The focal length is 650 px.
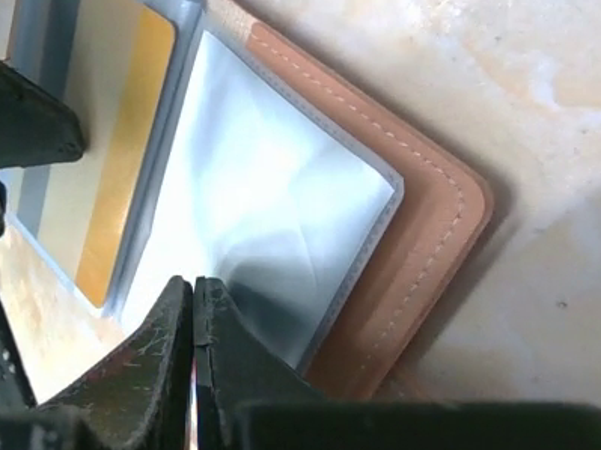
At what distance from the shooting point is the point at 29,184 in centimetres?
19.1

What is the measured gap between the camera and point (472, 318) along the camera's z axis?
0.372ft

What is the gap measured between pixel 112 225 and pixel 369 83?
82 mm

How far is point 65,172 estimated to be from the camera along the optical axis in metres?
0.177

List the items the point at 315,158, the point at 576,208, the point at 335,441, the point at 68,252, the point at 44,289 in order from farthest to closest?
the point at 44,289, the point at 68,252, the point at 315,158, the point at 576,208, the point at 335,441

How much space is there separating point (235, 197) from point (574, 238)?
6.7 cm

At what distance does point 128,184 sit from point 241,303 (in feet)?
0.142

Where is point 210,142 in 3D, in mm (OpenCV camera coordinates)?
(-20, -18, 142)

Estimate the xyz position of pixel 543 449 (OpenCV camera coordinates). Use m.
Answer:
(0.012, 0.011, 0.035)

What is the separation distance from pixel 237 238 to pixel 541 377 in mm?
64

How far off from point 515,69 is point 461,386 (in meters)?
0.053

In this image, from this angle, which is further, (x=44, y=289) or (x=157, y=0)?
(x=44, y=289)

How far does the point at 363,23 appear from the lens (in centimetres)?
11.7

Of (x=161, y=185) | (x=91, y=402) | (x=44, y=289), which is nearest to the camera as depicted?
(x=91, y=402)

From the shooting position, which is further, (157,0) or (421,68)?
(157,0)

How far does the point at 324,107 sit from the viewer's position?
0.121 m

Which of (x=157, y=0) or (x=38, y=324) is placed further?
(x=38, y=324)

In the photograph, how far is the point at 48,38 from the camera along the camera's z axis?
168mm

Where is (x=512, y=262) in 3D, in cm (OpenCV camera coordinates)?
(3.3, 0.6, 10.7)

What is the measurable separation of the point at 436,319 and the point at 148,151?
3.01 inches

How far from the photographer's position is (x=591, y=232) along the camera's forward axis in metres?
0.099

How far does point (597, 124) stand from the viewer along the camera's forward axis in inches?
3.76

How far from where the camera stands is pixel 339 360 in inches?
5.05
